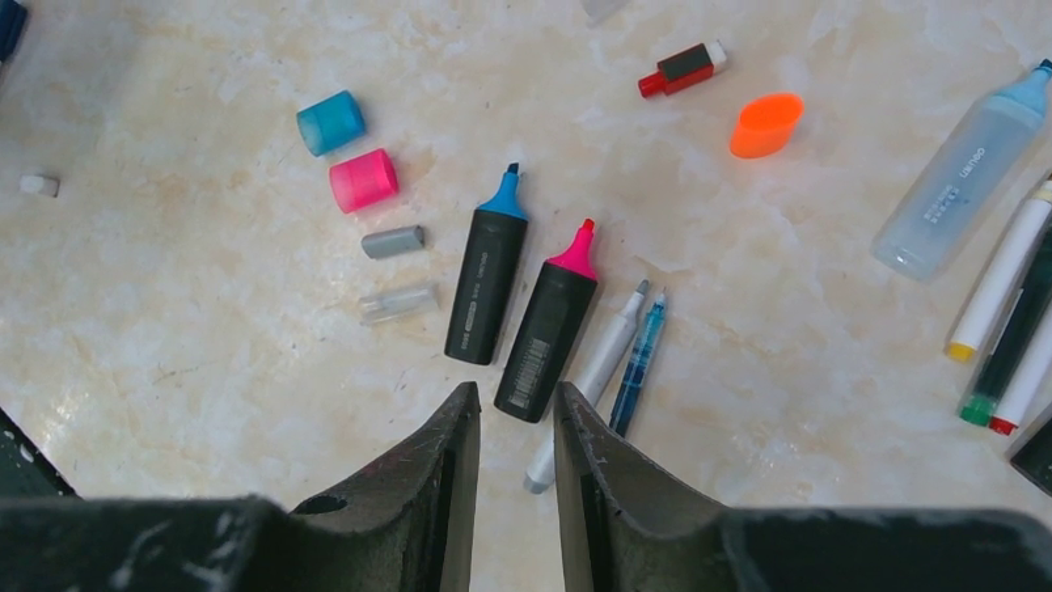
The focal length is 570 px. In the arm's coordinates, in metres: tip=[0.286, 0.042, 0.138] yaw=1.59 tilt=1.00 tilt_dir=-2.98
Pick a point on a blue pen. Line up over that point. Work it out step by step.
Blue pen: at (653, 321)
Going straight down, the gripper lands at: (576, 392)
Offset right in the picture ~ 0.037 m
Offset up in the picture ~ 0.033 m
Picture right, in the arm's axes = (cos(yaw), sin(yaw)) = (cos(1.59), sin(1.59)) = (-0.019, 1.000)
Picture up, in the arm's axes = (-sin(yaw), cos(yaw)) = (-1.000, -0.019)
Move = offset right * picture right + offset up * picture up = 0.037 * (-0.019, 1.000) + 0.033 * (-1.000, -0.019) = (-0.034, 0.036) m
New position = tip + move = (0.286, 0.042) + (-0.034, 0.036) = (0.252, 0.078) m
Length of the move = sqrt((-0.034)**2 + 0.036**2) = 0.050 m
Lined up before the move (within 0.02 m)? 0.050 >= 0.02, so no
